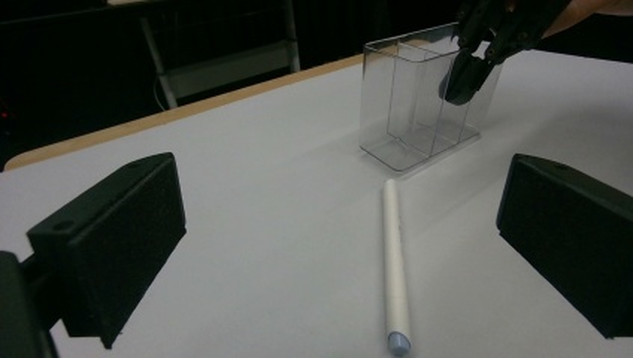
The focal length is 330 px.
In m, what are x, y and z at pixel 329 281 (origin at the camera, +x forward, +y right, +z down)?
(0.219, 0.008, 0.069)

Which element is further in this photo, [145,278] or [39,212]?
[39,212]

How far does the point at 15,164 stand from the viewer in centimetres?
43.0

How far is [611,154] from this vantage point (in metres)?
0.310

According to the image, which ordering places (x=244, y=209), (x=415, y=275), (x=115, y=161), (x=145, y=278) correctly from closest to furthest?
(x=145, y=278)
(x=415, y=275)
(x=244, y=209)
(x=115, y=161)

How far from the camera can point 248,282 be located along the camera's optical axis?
22.3cm

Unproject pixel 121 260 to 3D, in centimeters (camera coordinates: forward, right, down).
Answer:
(6.5, -4.0, 1.6)

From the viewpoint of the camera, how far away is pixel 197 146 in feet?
1.278

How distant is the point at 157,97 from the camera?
5.644ft

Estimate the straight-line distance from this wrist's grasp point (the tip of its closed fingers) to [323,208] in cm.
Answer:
17.1

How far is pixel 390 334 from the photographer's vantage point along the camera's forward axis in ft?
0.582

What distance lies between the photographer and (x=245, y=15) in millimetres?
2023

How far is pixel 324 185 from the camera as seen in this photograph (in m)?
0.307

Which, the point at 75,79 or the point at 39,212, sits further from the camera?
the point at 75,79

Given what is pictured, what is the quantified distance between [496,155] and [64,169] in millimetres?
473

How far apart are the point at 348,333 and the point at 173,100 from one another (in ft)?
5.793

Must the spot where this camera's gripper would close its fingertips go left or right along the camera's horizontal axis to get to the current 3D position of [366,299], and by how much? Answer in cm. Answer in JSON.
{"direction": "right", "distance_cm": 2.2}

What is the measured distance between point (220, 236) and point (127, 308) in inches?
7.88

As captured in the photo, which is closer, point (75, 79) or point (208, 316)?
point (208, 316)

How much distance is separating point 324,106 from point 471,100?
20.0 cm

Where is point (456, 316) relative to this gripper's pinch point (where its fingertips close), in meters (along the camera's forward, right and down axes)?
(0.078, 0.072, 0.079)

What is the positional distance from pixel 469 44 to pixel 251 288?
263mm

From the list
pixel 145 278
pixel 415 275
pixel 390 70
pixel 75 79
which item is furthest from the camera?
pixel 75 79

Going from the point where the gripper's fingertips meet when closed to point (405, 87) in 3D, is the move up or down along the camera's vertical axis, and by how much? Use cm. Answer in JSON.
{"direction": "up", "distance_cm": 7.3}

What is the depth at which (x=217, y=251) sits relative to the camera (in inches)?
9.83

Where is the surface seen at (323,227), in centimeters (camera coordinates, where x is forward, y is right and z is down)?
(26.1, 0.5, 3.9)

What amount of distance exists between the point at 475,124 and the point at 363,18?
2706 millimetres
